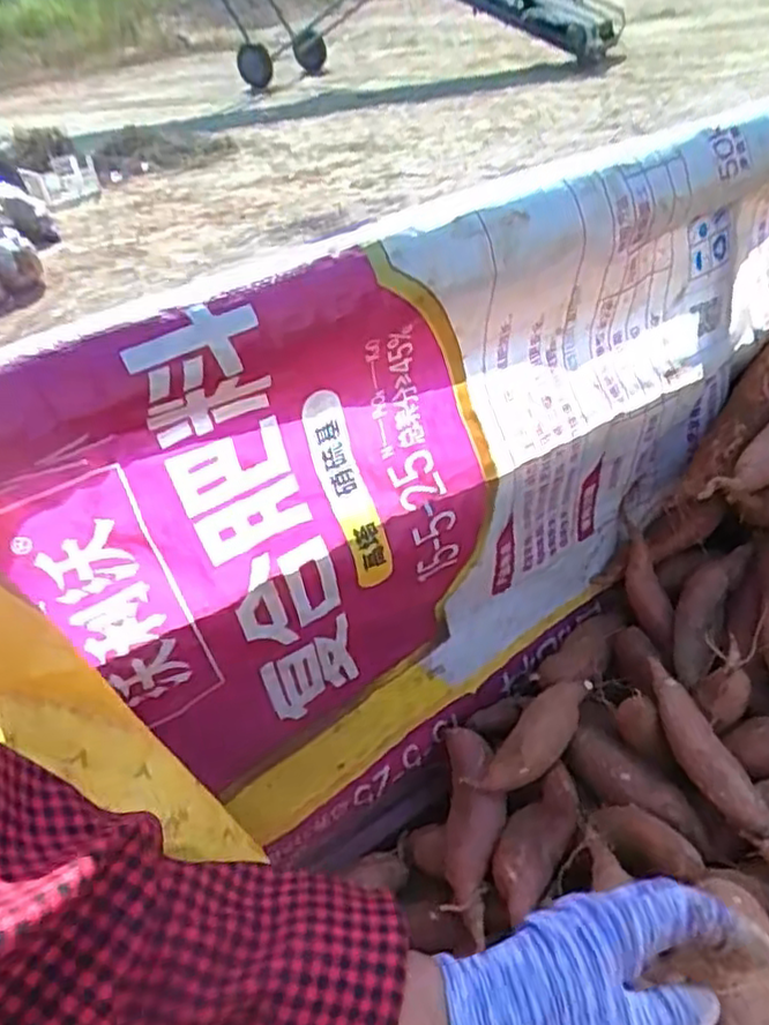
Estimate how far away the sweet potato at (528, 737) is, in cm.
57.3
